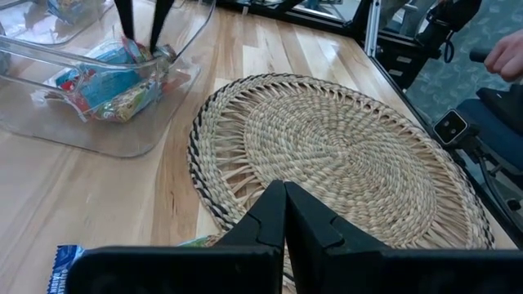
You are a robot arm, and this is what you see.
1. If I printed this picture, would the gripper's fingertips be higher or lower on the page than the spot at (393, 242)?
The gripper's fingertips are higher in the picture.
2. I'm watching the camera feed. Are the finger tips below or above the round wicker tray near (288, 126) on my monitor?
The finger tips appear below the round wicker tray near (288, 126) in the shot.
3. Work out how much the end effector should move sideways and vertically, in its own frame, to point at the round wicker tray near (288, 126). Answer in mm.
You'd move 21 mm to the right and 37 mm down.
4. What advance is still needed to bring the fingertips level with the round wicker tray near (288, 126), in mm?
Looks like 244 mm.
